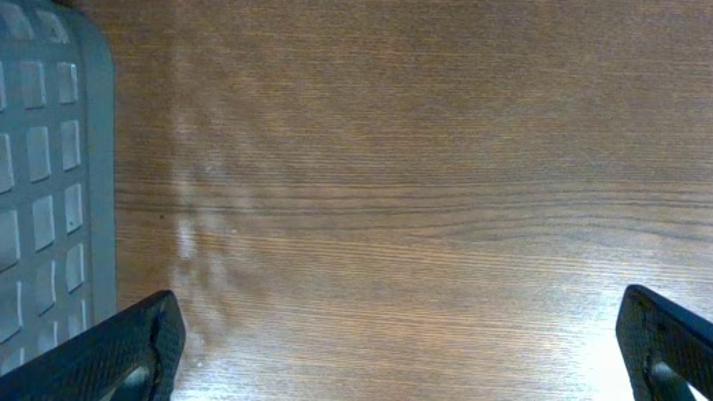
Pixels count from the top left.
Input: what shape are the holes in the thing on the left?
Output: roughly square, with rounded corners
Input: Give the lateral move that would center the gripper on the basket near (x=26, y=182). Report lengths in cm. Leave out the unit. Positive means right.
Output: -19.0
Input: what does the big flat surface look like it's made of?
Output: wood, or something wood-look
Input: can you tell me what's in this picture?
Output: it's a view down onto a brown wood-grain surface, with part of a grey lattice basket at the left edge and two dark gripper fingers in the bottom corners.
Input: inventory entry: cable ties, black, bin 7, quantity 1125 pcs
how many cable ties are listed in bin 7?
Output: there are 1125 pcs listed.
